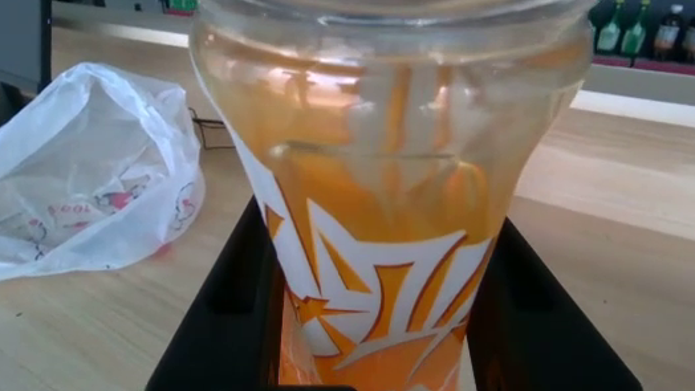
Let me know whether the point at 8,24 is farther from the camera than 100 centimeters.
No

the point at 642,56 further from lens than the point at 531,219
Yes

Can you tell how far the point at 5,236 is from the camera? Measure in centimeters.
44.3 centimeters, roughly.

